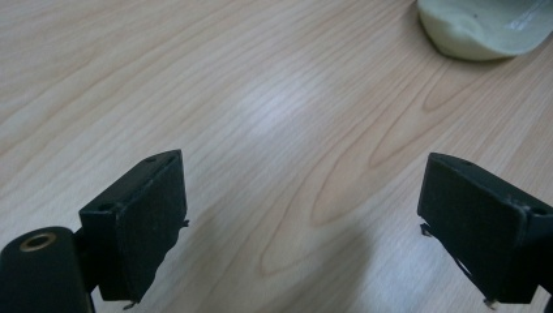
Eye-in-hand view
Prompt: the spot at column 369, row 292 or the spot at column 64, row 63 nearer to camera
Use a full sentence.
Response: Comparing how far the spot at column 369, row 292 and the spot at column 64, row 63 are from the camera, the nearer is the spot at column 369, row 292.

Prompt: how far between the spot at column 67, row 95 and the spot at column 527, row 191
Use a full sentence.
Response: Between the spot at column 67, row 95 and the spot at column 527, row 191, the distance is 22.0cm.

Prompt: The spot at column 136, row 206 is how far from the camera? Use a full sentence.
Response: From the look of it, the spot at column 136, row 206 is 6.5cm from the camera.

Prompt: Kindly provide the distance between the spot at column 518, row 178 and the spot at column 136, row 206. Use a full sentence.
Response: The distance separating the spot at column 518, row 178 and the spot at column 136, row 206 is roughly 16.5cm.

Prompt: How far back from the lens is the spot at column 527, row 191? Use a full sentence.
Response: The photo places the spot at column 527, row 191 at a depth of 13.2cm.

Prompt: distance camera the spot at column 67, row 95
Use a full sentence.
Response: Looking through the camera, the spot at column 67, row 95 is about 13.0cm away.

Prompt: what depth is the spot at column 518, row 178 at
Use a full sentence.
Response: The spot at column 518, row 178 has a depth from the camera of 13.5cm.

